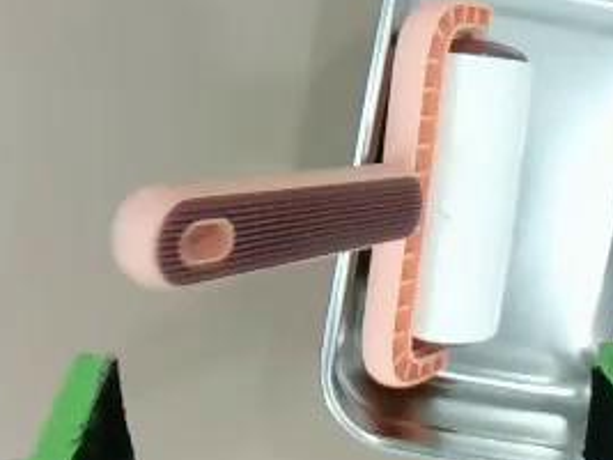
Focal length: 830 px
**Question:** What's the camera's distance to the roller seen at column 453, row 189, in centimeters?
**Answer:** 27.1

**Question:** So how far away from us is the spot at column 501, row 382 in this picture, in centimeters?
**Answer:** 32.5

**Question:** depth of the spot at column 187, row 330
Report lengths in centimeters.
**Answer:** 34.3

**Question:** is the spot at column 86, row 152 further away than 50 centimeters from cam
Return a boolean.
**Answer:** False

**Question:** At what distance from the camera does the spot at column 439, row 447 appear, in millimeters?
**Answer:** 282

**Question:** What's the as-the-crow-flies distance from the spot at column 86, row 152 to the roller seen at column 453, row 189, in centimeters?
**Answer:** 15.3

